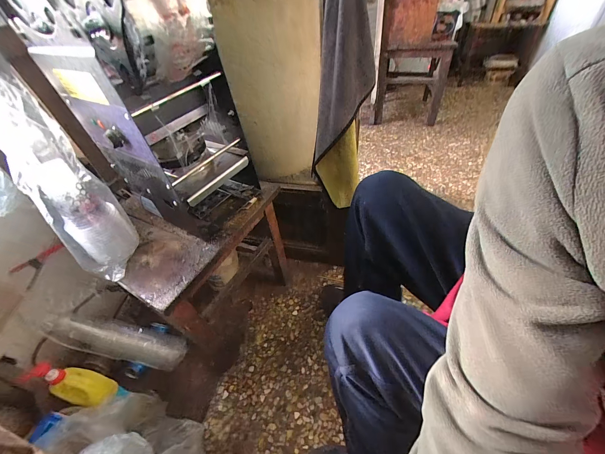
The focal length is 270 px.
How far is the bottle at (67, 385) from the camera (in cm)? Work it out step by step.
Endpoints: (22, 375), (124, 395)
Actual size ≈ 24.0 cm
Size in the image = sqrt((124 - 22)^2 + (395 - 375)^2) = 104 px
Depth = focal length * actual size / size in the image = 270 * 24.0 / 104 = 62.3 cm
